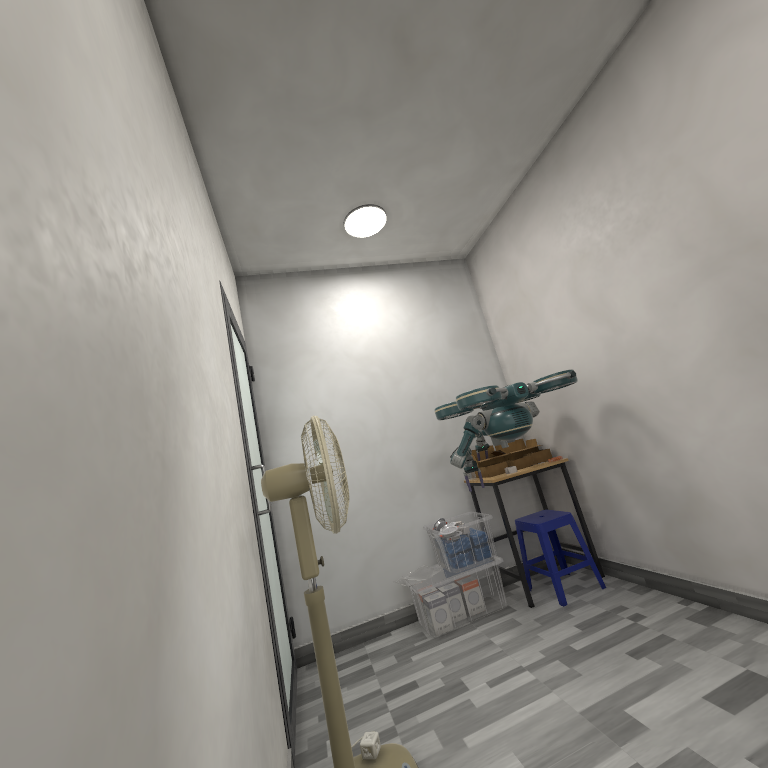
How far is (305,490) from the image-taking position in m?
1.211

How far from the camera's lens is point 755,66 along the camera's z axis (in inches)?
46.80

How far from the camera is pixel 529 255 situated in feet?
7.688

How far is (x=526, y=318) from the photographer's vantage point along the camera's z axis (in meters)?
2.476

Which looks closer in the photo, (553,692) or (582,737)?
(582,737)

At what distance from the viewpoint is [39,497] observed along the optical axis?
0.294 metres

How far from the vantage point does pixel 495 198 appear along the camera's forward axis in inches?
94.87

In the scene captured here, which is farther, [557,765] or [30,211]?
[557,765]

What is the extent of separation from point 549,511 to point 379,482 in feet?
3.814

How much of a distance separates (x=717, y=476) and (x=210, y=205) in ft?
9.238

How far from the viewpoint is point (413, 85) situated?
154.2cm

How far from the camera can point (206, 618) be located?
648 mm

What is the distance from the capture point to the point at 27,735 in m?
0.244

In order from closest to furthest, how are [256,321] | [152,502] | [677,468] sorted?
[152,502] → [677,468] → [256,321]

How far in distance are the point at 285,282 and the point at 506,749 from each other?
9.077 feet

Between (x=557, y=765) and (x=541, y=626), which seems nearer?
(x=557, y=765)

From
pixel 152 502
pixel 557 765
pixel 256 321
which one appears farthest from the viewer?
pixel 256 321

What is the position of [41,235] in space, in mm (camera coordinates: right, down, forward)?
(-364, -158, 361)

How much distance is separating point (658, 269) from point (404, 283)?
1725 mm

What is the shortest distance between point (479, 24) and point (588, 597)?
286.0 centimetres

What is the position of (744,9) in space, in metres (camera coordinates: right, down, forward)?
(1.262, -1.311, 1.190)

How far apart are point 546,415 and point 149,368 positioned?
2.454 meters

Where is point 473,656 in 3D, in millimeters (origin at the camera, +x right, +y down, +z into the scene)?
(443, 1349, 1684)
